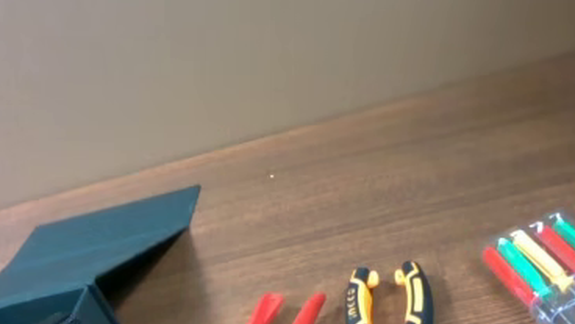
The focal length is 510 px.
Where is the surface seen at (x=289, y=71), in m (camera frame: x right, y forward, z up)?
(0.004, 0.606, 0.108)

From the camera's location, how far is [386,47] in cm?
59.4

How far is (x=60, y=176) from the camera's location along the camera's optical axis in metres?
0.67

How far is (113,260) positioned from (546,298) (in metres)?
0.35

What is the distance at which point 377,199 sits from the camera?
45.3 cm

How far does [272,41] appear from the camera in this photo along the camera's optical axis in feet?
1.93

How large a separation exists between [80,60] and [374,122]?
1.125 ft

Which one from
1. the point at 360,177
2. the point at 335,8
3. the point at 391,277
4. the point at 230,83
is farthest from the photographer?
the point at 230,83

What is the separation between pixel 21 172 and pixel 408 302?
54.0cm

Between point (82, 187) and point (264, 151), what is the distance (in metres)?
0.25

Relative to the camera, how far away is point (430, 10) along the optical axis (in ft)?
1.88

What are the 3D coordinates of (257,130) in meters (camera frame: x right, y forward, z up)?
(-0.036, 0.641, 0.039)

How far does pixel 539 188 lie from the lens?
15.62 inches

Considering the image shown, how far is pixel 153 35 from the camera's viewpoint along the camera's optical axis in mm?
585

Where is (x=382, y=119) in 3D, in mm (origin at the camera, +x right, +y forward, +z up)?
(112, 587, 50)

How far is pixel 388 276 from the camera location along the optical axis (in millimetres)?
366

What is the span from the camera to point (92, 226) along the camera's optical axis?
566 mm

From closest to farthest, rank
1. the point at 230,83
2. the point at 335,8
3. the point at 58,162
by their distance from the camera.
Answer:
the point at 335,8 < the point at 230,83 < the point at 58,162

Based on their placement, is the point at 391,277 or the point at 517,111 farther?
the point at 517,111

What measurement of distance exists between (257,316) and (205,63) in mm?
341

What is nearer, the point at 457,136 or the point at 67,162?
the point at 457,136

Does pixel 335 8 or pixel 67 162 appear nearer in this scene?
pixel 335 8

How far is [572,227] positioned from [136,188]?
1.542ft
